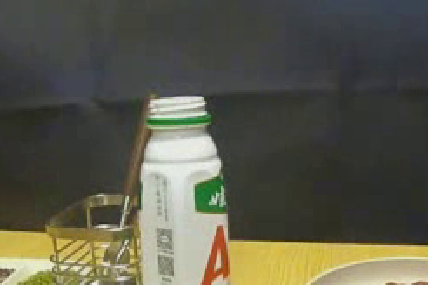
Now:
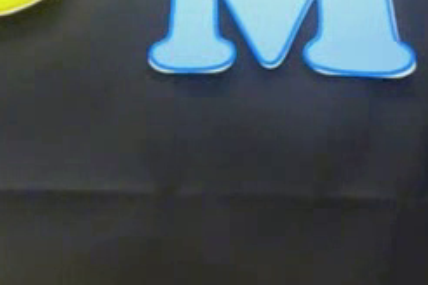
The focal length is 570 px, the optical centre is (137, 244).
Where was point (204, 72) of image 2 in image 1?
out of view
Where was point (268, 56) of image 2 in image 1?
out of view
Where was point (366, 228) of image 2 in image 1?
out of view
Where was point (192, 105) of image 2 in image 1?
out of view
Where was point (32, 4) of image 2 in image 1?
out of view
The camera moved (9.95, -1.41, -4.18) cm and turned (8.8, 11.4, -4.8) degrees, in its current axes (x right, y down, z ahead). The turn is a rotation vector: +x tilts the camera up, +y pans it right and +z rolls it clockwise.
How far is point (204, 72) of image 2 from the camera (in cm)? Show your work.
In image 1: out of view, so can't triangulate
Depth by eye ~ 71.6 cm
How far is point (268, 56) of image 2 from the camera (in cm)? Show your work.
In image 1: out of view, so can't triangulate
Depth by eye ~ 70.1 cm
